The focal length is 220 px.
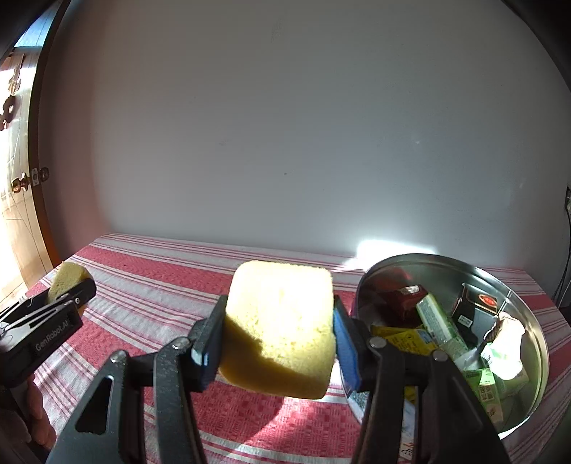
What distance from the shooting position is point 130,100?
1.076 ft

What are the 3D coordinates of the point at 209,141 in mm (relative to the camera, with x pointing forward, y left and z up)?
(351, 133, 161)

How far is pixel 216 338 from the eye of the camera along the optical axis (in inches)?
3.18

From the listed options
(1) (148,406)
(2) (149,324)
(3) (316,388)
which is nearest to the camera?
(3) (316,388)

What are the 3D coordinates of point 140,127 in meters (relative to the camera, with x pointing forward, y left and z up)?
(0.351, 0.296, 0.223)

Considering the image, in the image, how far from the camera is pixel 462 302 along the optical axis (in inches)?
7.29

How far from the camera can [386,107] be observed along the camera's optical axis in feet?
0.95

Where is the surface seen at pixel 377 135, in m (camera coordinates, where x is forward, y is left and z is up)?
(0.310, -0.148, 0.156)

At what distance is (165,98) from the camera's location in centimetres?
32.4

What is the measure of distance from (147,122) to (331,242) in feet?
1.43

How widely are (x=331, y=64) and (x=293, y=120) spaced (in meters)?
0.12

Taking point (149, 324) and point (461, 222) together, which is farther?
point (461, 222)

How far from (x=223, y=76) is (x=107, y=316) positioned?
410 millimetres

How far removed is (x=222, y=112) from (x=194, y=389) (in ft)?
1.25

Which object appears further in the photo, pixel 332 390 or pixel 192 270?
pixel 192 270

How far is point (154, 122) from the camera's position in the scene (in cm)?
34.5

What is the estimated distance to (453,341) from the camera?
0.462 feet

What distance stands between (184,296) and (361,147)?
13.48 inches

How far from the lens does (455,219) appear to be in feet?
1.10

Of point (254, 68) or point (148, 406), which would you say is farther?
point (254, 68)

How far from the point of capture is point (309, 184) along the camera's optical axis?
359mm

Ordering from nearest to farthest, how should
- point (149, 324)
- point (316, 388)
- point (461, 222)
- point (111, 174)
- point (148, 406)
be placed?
point (316, 388) < point (148, 406) < point (149, 324) < point (461, 222) < point (111, 174)

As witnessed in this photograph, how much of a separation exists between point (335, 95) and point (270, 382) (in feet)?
1.20
